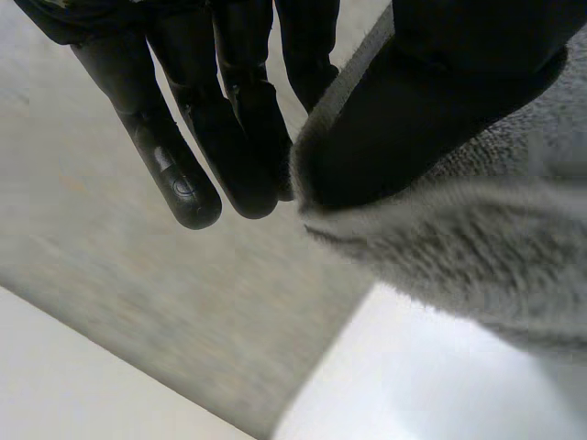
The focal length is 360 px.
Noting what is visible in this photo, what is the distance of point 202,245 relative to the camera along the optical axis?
69.5 centimetres

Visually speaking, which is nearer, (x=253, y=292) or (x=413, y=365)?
(x=413, y=365)

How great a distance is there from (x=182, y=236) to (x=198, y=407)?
13.00 inches

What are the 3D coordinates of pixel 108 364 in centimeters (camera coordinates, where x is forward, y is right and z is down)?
(63.2, -32.9, 25.0)

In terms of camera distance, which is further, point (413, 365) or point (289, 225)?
point (289, 225)

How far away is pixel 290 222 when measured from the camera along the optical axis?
72.5cm

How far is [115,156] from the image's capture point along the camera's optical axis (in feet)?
2.149

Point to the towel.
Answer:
(476, 247)

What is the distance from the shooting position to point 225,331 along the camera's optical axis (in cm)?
71.4

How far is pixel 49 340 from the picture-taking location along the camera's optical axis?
589 millimetres

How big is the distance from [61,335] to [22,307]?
85mm

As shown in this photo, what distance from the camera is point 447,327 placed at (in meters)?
0.488

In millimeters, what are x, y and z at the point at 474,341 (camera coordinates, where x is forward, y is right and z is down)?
(438, 221, 145)

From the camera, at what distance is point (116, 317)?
673 millimetres

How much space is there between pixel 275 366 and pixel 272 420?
0.104 meters

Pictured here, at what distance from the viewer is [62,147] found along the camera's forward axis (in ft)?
2.090

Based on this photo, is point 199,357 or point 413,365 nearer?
point 413,365

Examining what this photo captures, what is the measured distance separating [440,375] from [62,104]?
29.25 inches
